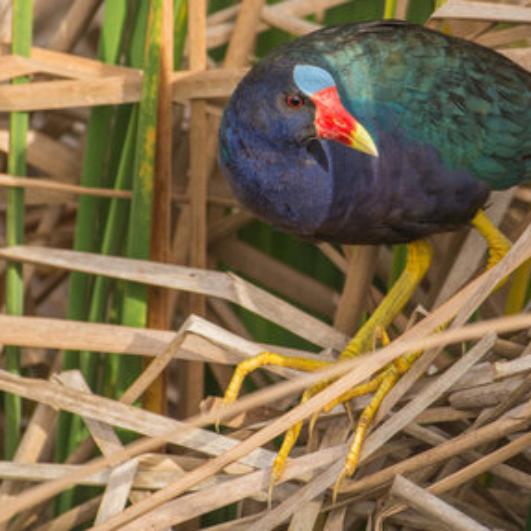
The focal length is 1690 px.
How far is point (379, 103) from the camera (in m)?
0.728
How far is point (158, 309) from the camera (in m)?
0.738
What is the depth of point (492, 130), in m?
0.742
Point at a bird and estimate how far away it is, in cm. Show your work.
Pixel: (385, 158)
Edge pixels: (225, 400), (474, 43)
Size in pixels = √((474 - 225)² + (400 - 43)²) = 435 px
Real size ≈ 18.7 cm
Distance from the camera = focal length · real size / size in pixels = 1690 · 18.7 / 435 = 72.7 cm
